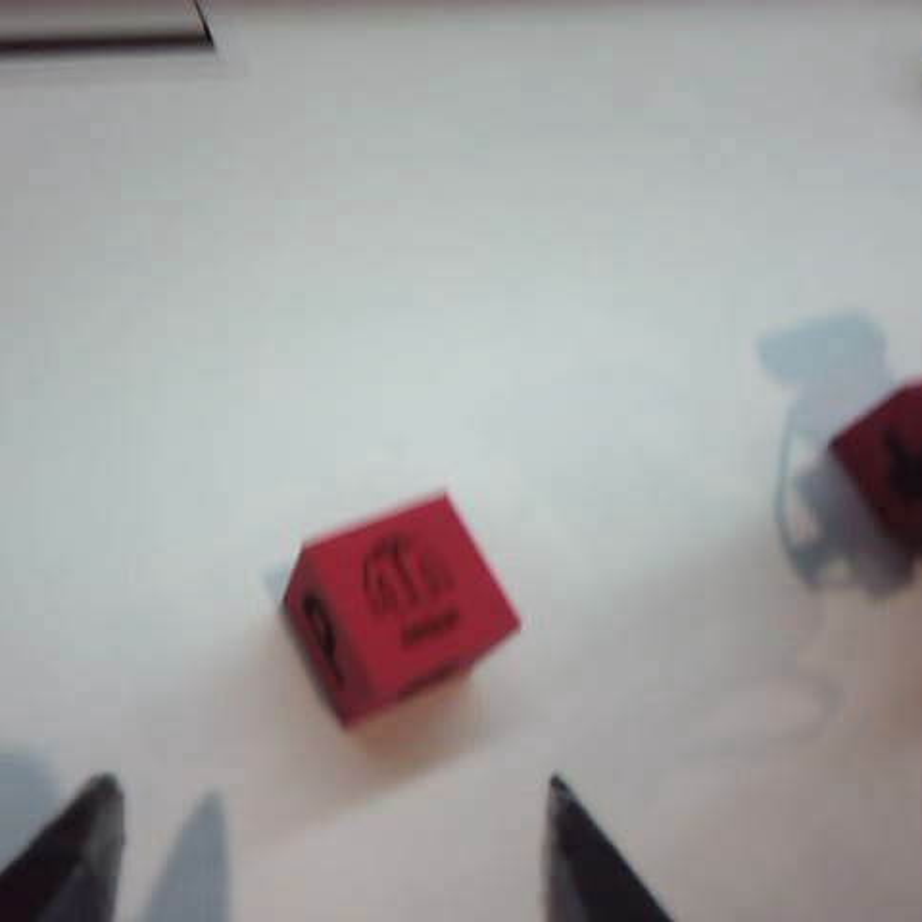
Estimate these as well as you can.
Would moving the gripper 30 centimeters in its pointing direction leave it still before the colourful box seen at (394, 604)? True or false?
false
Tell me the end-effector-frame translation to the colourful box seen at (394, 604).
right: 0.2 centimeters, down: 7.9 centimeters, forward: 13.7 centimeters
